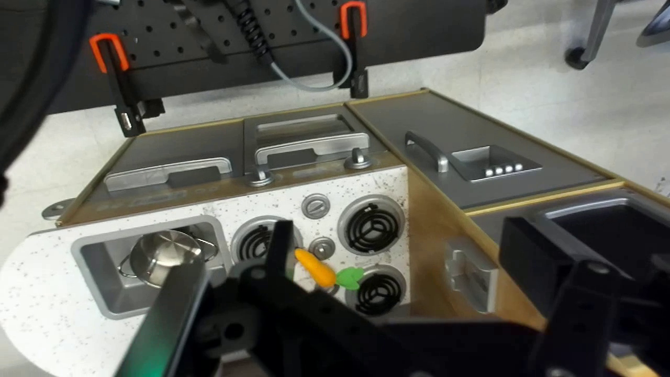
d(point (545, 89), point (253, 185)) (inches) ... 43.1
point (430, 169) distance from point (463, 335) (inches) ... 23.7
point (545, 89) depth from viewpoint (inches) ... 50.8
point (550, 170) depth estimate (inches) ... 24.6
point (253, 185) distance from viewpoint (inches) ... 27.0
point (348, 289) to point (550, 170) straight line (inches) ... 16.5
